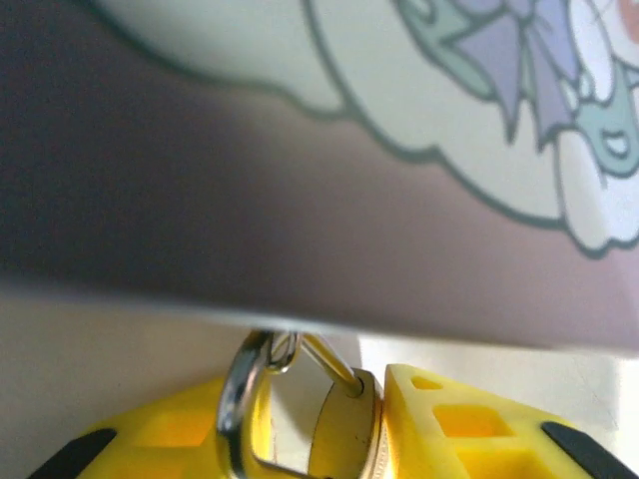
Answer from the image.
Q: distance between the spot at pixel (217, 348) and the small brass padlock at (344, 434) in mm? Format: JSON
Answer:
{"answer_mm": 36}
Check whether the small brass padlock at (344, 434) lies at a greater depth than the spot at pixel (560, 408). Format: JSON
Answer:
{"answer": false}
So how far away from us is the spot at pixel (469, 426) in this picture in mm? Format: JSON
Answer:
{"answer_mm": 72}
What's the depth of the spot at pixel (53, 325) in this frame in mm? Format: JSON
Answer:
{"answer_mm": 73}
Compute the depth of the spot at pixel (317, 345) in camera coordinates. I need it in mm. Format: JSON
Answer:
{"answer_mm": 93}
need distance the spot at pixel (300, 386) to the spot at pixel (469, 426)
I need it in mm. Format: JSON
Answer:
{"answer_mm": 42}
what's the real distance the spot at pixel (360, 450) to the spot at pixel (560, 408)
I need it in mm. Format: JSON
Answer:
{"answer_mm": 121}
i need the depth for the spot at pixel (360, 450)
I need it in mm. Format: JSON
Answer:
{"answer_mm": 88}
